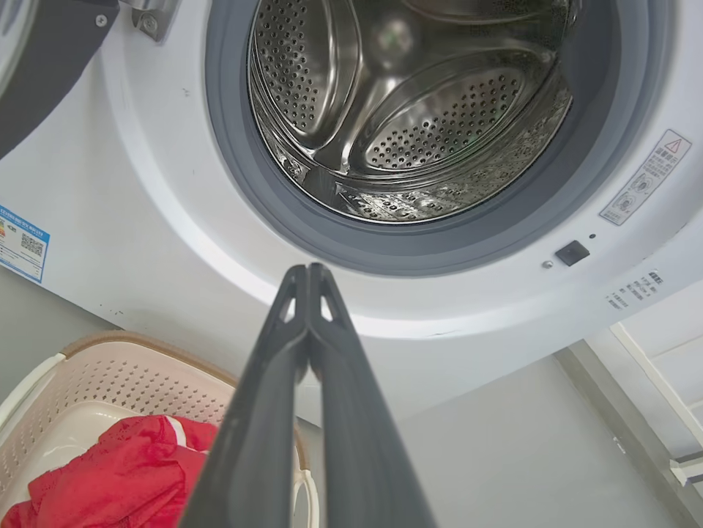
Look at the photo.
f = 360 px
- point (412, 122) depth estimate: 0.669 m
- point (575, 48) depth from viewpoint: 0.303 m
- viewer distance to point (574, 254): 0.364 m
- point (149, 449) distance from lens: 0.343 m
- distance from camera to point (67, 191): 0.336 m
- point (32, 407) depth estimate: 0.304 m
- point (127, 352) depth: 0.379 m
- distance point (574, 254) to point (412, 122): 0.407 m
